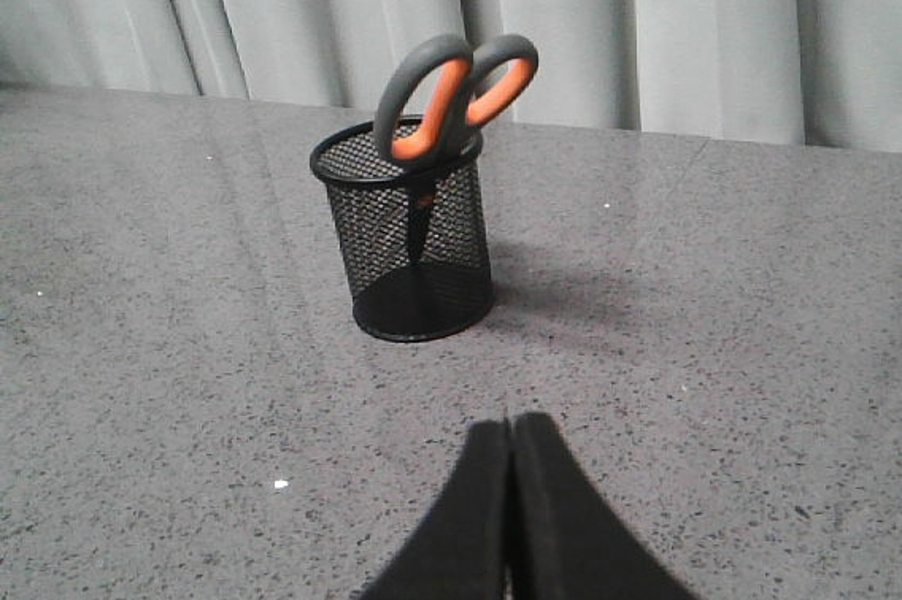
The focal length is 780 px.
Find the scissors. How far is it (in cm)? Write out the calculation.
Location: (456, 115)
Edge pixels: (382, 154), (505, 35)
Apparent size = √((505 - 382)² + (154 - 35)²) = 171 px
Real size ≈ 7.6 cm
Distance from the camera = focal length · real size / apparent size = 780 · 7.6 / 171 = 34.7 cm
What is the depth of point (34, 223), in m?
0.600
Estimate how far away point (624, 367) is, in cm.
38.0
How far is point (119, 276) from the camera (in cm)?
51.1
